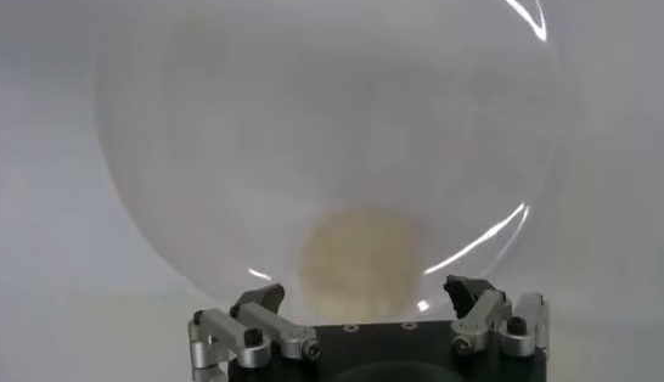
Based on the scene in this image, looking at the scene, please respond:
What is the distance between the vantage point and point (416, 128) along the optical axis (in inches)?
11.59

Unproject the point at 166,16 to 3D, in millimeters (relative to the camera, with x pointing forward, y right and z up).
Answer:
(267, -109, 115)

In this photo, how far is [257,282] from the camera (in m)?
0.285

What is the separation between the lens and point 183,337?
281 mm

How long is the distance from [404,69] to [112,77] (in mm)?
199

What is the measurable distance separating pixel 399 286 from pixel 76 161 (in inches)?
9.40

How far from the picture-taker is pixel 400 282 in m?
0.296

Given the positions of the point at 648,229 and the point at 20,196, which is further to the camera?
the point at 648,229

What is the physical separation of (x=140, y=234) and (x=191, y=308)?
0.202ft

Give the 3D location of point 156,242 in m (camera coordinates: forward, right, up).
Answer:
(0.276, -0.120, -0.035)

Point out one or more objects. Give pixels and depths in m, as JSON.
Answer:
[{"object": "white plate", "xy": [257, 123], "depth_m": 0.280}]

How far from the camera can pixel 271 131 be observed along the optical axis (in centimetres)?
28.2

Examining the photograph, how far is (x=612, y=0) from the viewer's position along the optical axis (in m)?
0.315

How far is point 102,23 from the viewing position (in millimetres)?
267

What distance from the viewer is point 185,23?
0.269 m

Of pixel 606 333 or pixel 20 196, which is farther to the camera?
pixel 606 333

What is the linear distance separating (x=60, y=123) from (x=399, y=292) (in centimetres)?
25.9
